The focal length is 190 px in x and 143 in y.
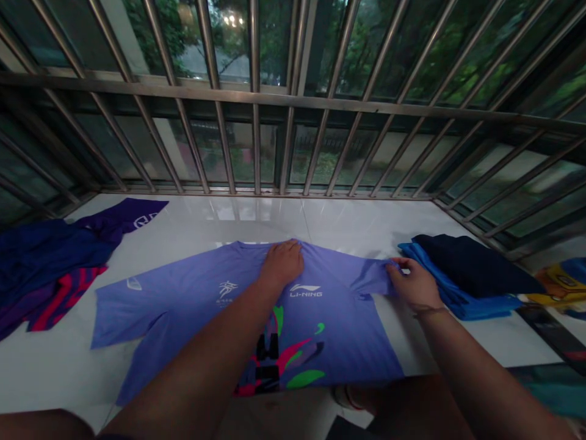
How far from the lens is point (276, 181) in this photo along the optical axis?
2.654ft

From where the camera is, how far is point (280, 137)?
0.636 meters

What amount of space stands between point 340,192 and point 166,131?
2100mm

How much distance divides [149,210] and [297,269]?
57.8 centimetres

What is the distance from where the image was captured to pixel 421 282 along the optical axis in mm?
409

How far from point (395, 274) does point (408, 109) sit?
0.603 metres

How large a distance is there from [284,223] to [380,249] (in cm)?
59.5

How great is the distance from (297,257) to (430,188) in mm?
804

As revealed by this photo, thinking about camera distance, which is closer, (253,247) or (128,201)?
(253,247)

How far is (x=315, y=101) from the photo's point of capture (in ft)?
1.620

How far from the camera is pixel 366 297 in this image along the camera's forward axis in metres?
0.469

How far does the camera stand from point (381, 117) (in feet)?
1.970

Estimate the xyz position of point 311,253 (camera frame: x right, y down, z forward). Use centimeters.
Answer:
(5.4, 13.2, 57.2)

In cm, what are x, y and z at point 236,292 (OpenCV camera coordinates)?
(-13.6, 22.8, 45.7)

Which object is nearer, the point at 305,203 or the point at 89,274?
the point at 89,274

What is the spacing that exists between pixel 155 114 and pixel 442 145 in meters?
1.066

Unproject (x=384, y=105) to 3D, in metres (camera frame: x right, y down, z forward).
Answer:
(0.256, -0.426, 0.523)

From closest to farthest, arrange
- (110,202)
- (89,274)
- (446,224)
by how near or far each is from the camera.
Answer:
(89,274)
(110,202)
(446,224)

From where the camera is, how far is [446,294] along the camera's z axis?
0.475 m

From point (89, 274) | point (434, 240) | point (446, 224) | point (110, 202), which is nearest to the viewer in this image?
point (89, 274)

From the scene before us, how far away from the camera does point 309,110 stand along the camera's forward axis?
586 millimetres

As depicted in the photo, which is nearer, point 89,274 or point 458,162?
point 89,274

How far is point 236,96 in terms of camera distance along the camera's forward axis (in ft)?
1.486
